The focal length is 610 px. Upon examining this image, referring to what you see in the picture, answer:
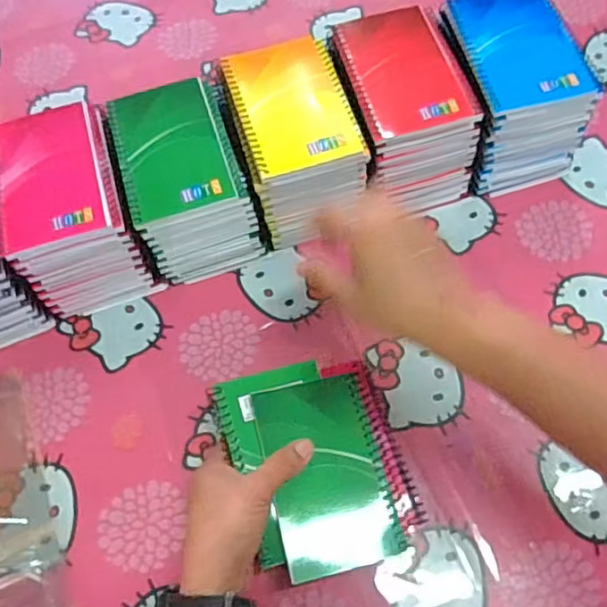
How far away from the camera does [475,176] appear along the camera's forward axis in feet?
1.79

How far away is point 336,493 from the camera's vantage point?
1.388ft

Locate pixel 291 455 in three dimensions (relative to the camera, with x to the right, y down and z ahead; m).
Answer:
(-0.008, 0.105, 0.422)

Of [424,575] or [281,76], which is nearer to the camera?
[424,575]

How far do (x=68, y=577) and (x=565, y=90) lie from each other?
1.724ft

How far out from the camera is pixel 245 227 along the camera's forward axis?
509 mm

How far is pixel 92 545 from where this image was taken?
0.46 metres

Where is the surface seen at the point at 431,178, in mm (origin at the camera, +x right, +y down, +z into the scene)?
(112, -110, 533)

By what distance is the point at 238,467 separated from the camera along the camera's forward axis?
0.43 m

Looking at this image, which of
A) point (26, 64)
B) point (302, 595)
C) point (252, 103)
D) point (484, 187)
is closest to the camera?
point (302, 595)

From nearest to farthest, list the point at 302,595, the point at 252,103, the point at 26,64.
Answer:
1. the point at 302,595
2. the point at 252,103
3. the point at 26,64

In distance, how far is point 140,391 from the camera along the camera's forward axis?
0.51 meters

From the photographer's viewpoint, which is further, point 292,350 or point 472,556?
point 292,350

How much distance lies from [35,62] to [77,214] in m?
0.33

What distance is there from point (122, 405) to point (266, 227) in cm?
19.1

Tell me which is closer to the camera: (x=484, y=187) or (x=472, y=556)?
(x=472, y=556)

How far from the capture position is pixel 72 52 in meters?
0.68

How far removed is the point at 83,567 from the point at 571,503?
0.36m

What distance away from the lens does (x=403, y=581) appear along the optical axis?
0.44 m

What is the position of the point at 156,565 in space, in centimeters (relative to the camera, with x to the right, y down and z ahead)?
(-10.8, 19.3, 44.9)

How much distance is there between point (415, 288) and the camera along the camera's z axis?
0.35 metres

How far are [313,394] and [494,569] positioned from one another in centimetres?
17.8

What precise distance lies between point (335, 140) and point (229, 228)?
0.370 ft
